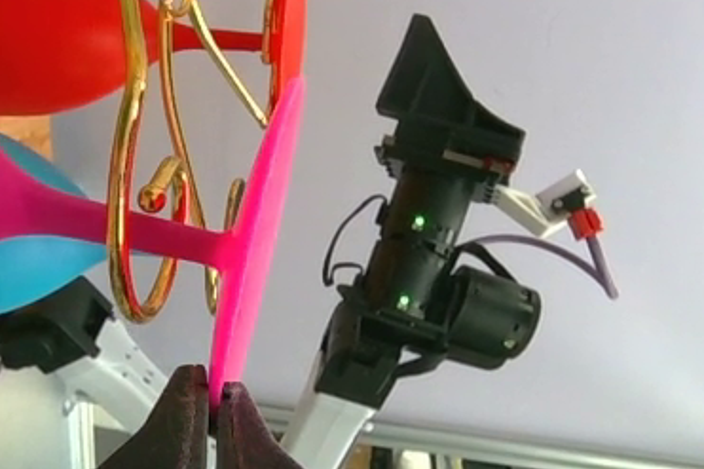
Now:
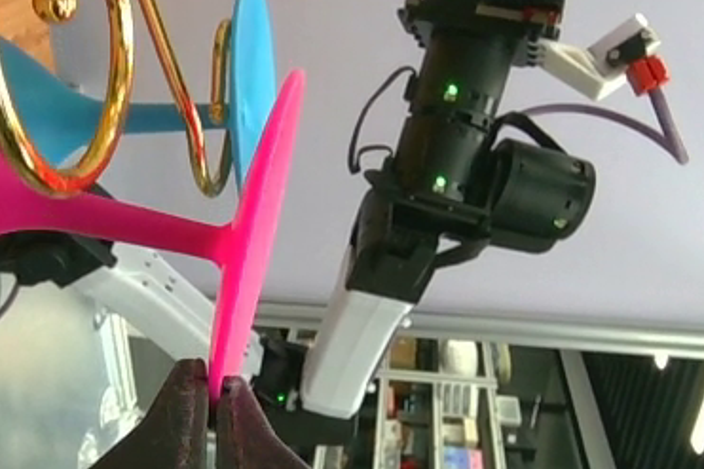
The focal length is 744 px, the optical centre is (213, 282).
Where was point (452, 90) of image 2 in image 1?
[419, 221]
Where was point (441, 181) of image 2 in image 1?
[404, 299]
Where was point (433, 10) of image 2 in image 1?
[406, 151]
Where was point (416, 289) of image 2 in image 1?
[379, 395]
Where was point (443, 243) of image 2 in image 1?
[404, 355]
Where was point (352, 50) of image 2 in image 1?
[326, 175]
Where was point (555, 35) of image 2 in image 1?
[508, 183]
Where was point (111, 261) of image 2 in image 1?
[94, 351]
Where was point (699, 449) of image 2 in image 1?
out of view
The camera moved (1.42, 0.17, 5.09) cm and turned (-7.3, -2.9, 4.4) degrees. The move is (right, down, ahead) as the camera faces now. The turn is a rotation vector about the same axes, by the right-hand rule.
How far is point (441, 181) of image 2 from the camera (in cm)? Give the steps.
Match in image 1: (404, 299)
Lens distortion: small
With the camera's turn undone = (404, 299) rotated by (7.3, 2.9, -4.4) degrees = (443, 187)
Disparity in y = 187 - 181 = 6 px, too small to triangulate
Depth by eye ≈ 48.5 cm
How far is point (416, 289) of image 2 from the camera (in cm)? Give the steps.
Match in image 1: (379, 395)
Lens distortion: small
With the camera's turn undone = (379, 395) rotated by (7.3, 2.9, -4.4) degrees = (422, 286)
Disparity in x = 422 - 416 = 6 px, too small to triangulate
Depth by eye ≈ 54.4 cm
